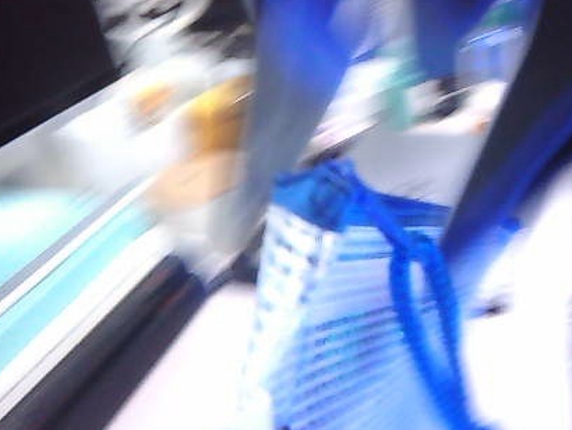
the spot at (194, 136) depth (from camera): 0.717 m
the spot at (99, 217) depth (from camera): 0.559 m
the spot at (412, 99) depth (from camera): 0.860 m
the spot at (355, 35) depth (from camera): 0.167 m
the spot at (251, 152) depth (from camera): 0.147 m
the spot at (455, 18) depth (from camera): 0.164 m
